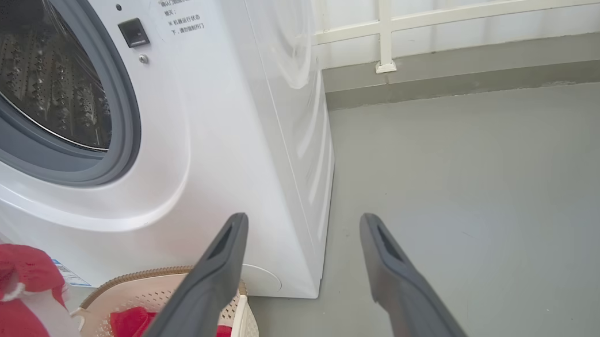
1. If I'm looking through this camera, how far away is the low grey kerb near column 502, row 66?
86.9 cm
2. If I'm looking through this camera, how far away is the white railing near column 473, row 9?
87.5 cm
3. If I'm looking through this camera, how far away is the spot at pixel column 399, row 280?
7.0 cm
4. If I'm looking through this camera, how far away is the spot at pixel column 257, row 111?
25.8 cm
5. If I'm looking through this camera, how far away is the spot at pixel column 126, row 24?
23.8 cm
